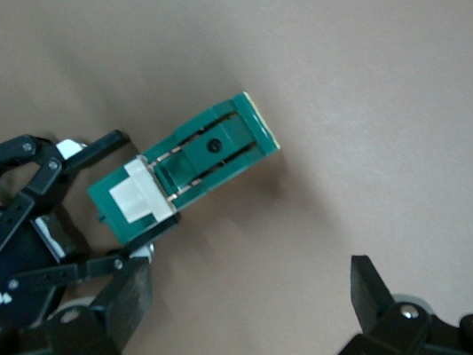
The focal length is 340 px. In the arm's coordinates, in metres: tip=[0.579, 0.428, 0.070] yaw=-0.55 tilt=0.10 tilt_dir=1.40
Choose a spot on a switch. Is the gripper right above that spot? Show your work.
Switch: at (186, 168)
Spot straight below the gripper: (260, 224)
Error right in the image ≈ -0.042 m
Error up in the image ≈ 0.045 m
Image right, in the arm's axes = (cos(yaw), sin(yaw)) = (cos(-0.55), sin(-0.55)) = (0.853, -0.523)
Image up, in the arm's axes = (-sin(yaw), cos(yaw)) = (0.523, 0.853)
Move = error right × image right + error up × image up = -0.042 × (0.853, -0.523) + 0.045 × (0.523, 0.853) = (-0.012, 0.060) m
Goal = tip + move = (0.579, 0.428) + (-0.012, 0.060) = (0.567, 0.488) m
Length of the move = √((-0.012)² + 0.060²) = 0.061 m
Lined up (within 0.02 m)? 0.061 ≥ 0.02, so no
